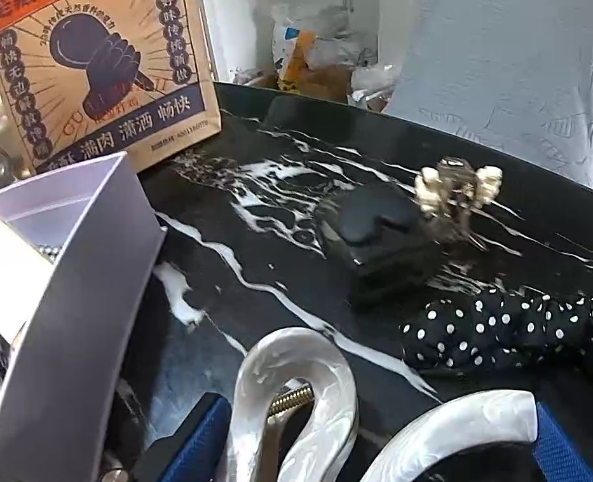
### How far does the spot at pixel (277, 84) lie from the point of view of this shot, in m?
The spot at pixel (277, 84) sits about 2.057 metres away.

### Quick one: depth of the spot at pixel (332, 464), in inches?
About 3.6 inches.

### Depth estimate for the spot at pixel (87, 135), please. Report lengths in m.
0.246 metres.

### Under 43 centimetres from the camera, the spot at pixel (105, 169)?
yes

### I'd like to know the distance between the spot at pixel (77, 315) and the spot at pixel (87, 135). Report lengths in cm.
Roughly 15.9 centimetres in a straight line.

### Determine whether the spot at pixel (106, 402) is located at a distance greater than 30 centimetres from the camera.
no

